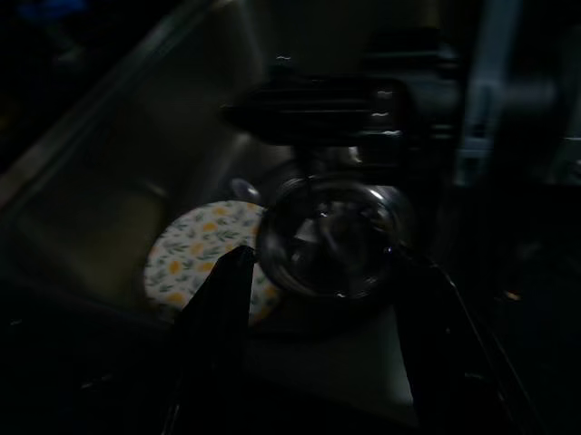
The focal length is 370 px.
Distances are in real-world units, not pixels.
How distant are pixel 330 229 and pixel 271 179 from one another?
18.8 centimetres

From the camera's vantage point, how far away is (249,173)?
537 millimetres

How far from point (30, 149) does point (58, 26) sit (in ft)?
0.47

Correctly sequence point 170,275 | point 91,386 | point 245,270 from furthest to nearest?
point 170,275 > point 91,386 > point 245,270

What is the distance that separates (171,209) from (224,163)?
109mm

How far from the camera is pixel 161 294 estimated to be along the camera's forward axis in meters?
0.42

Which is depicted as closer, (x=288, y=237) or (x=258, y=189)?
(x=288, y=237)

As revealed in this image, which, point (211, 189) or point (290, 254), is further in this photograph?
point (211, 189)

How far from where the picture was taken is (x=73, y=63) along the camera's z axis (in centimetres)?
40.9

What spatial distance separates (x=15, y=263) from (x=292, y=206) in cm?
24.7

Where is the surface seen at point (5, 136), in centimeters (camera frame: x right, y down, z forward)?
(-27.3, -7.3, 34.5)

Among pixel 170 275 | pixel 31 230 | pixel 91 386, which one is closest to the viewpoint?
pixel 91 386

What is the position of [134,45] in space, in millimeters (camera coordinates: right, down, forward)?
(-193, -202, 440)

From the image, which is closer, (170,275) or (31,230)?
(31,230)

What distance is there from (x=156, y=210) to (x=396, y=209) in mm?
299

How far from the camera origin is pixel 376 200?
0.35 m

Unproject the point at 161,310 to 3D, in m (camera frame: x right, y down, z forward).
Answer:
(-0.147, 0.106, 0.403)

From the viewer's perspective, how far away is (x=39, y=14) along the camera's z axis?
0.37 metres

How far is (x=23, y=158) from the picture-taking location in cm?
34.0

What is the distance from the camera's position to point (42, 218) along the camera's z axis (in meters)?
0.32

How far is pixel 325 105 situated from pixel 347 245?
0.23m

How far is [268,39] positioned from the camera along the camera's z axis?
0.55 m

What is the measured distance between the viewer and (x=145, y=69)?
1.461 feet
